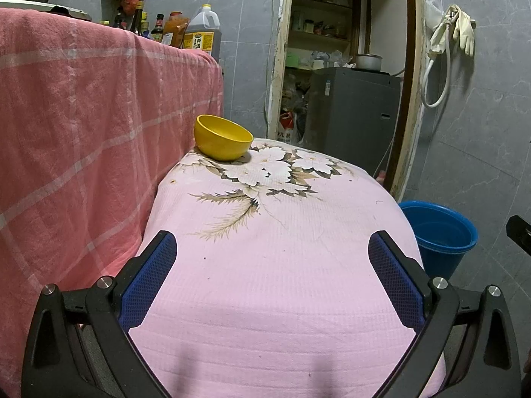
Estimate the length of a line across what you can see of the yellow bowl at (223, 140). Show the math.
Real span: about 12.3 cm
Edge pixels: (194, 127), (246, 151)
Span in the image = sqrt((246 - 194)^2 + (151 - 127)^2) = 57 px
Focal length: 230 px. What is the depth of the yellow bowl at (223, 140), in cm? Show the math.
Distance = focal length * real span / span in the image = 230 * 12.3 / 57 = 49.6 cm
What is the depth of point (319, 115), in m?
1.52
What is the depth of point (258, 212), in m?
0.34
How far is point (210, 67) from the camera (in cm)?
60.7
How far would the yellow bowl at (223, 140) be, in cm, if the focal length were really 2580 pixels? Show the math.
Distance = focal length * real span / span in the image = 2580 * 12.3 / 57 = 556.7 cm
